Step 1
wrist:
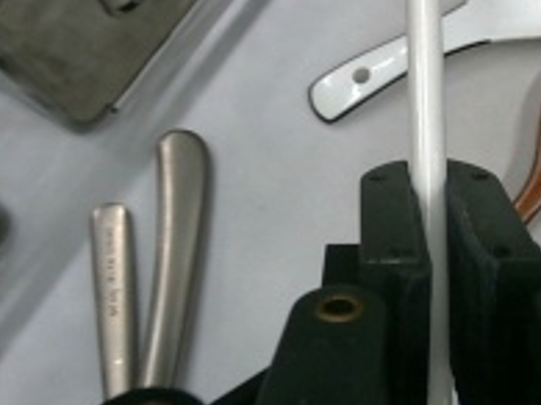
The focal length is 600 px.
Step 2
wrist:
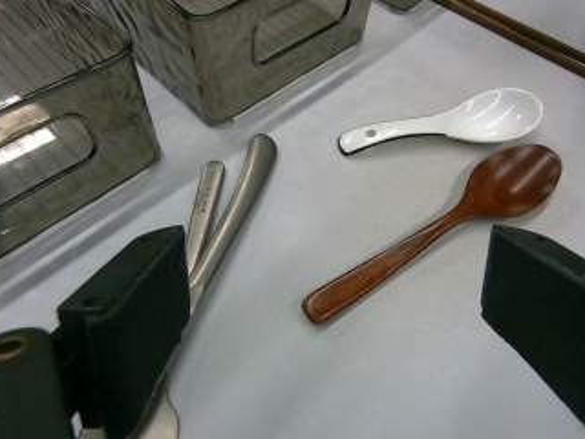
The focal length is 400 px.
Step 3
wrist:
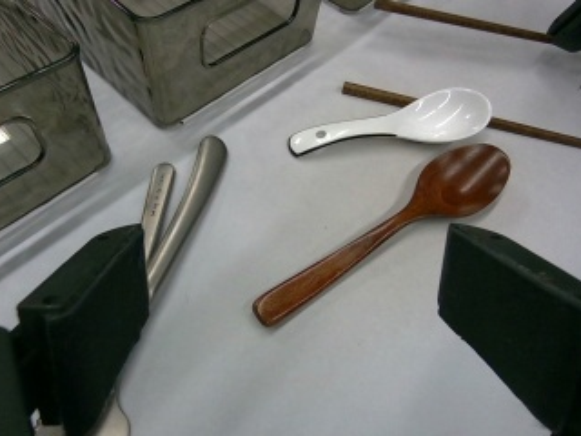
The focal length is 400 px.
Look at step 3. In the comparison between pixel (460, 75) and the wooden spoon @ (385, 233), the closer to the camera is the wooden spoon @ (385, 233).
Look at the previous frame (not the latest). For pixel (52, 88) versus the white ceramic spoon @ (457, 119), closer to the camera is pixel (52, 88).
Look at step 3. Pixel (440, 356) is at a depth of 20.1 cm.
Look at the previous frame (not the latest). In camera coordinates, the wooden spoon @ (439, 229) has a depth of 21.9 cm.
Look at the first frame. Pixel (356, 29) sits 22.7 cm from the camera.
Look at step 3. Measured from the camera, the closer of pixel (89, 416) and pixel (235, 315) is pixel (89, 416).
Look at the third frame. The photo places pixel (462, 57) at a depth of 32.9 cm.
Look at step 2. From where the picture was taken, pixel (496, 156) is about 23.8 cm away.
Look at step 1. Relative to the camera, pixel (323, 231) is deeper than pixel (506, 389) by 13.3 cm.
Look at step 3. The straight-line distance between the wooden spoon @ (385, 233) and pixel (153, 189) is 13.4 cm.
